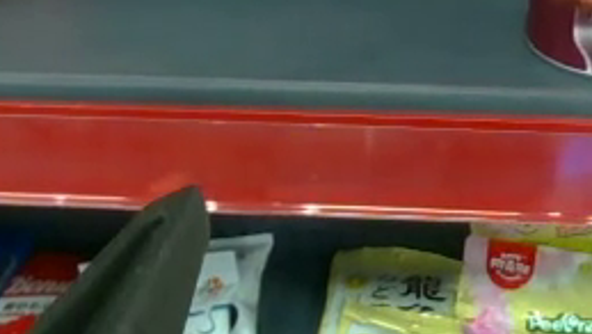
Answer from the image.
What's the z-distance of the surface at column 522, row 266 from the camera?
50 centimeters
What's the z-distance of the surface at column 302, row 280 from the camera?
75 centimeters
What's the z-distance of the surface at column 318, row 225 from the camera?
79 centimeters
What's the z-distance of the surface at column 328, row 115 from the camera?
28 centimeters
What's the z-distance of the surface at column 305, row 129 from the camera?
28 centimeters
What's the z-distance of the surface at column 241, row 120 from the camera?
29 centimeters
